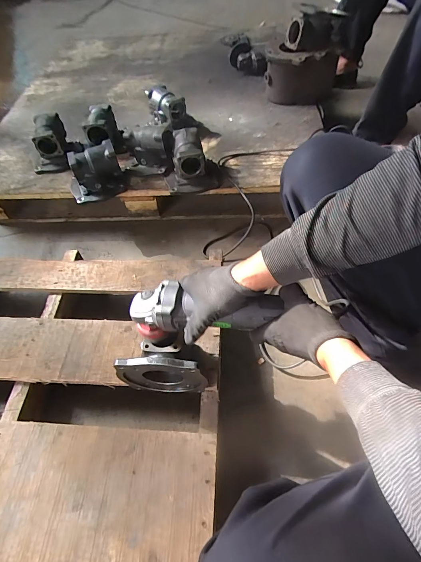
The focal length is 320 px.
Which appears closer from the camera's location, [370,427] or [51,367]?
[370,427]

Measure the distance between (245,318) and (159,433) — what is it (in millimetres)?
284

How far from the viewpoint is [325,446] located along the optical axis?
0.648 meters

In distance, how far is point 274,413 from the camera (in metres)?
0.685

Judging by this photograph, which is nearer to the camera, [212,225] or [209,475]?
[209,475]

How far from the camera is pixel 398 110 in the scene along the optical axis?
954mm

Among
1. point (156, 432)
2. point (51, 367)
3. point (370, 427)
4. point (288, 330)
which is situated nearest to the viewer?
point (370, 427)

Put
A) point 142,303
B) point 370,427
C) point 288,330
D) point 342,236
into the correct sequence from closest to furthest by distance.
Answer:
1. point 370,427
2. point 342,236
3. point 288,330
4. point 142,303

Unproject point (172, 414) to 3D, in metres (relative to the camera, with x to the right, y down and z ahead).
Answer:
(-0.083, 0.292, 0.696)

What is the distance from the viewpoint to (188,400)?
0.708 metres

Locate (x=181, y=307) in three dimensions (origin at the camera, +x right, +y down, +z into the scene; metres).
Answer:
(-0.044, 0.040, 0.483)

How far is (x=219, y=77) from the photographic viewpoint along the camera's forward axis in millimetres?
1208

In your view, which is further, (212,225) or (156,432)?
(212,225)

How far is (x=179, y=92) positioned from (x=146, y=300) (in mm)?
999

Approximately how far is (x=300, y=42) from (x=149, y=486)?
1195 millimetres

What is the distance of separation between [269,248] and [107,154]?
0.623 meters

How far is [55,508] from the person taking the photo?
1.704 ft

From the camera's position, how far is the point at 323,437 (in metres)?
0.654

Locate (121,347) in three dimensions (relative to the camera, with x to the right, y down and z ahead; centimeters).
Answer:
(-19.1, 14.3, 68.2)

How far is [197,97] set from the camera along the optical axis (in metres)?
1.137

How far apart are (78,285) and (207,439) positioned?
18.31 inches

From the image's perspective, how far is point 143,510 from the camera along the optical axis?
51.4 centimetres

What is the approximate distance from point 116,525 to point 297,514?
398 millimetres
